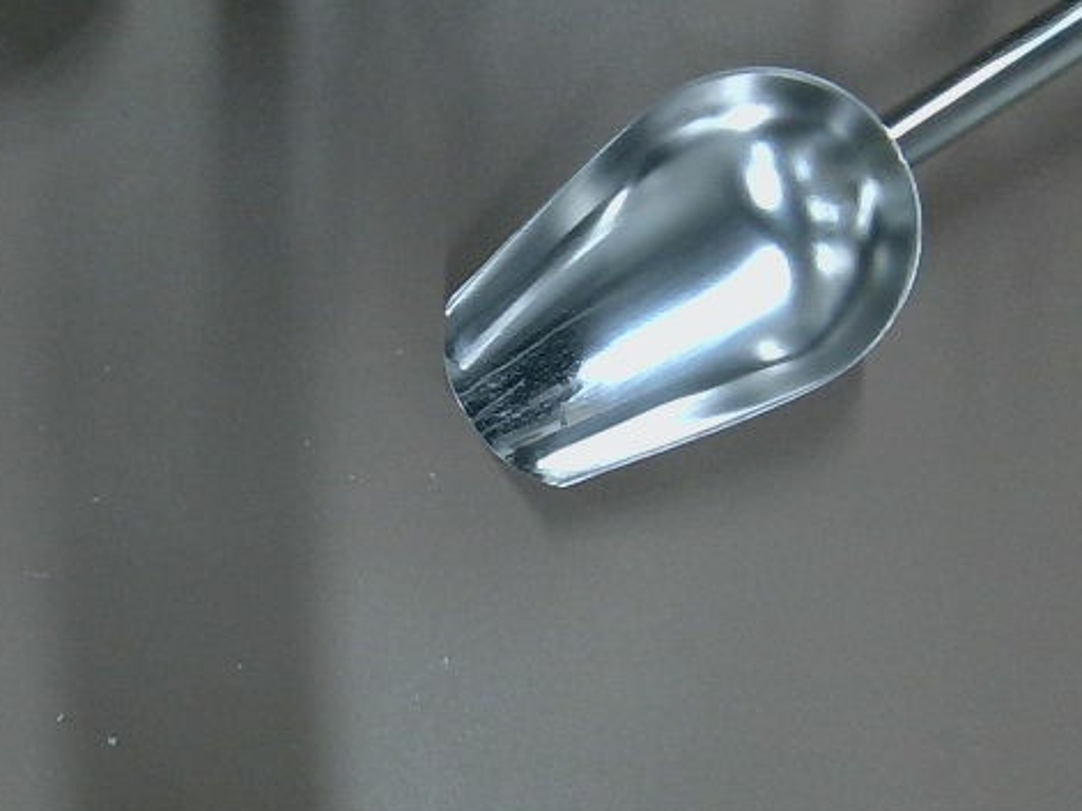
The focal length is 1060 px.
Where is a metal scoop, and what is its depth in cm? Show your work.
Pixel: (729, 256)
Endpoints: (757, 70), (886, 327)
Span in the image = sqrt((886 - 757)^2 + (327 - 70)^2) = 288 px
Physical span: about 8.5 cm
Depth = focal length * physical span / span in the image = 1060 * 8.5 / 288 = 31.3 cm
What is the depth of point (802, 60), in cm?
35.0
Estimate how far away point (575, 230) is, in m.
0.328
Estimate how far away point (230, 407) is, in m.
0.360
